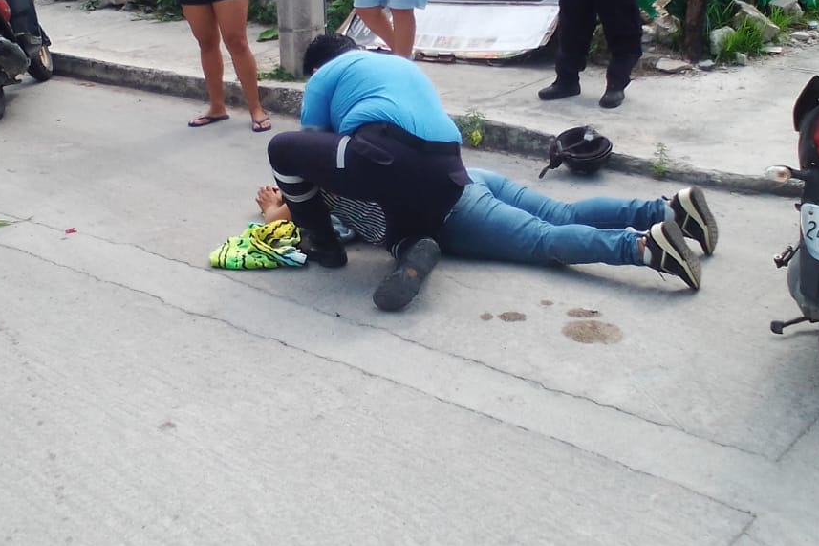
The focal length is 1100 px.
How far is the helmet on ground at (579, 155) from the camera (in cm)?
564.8
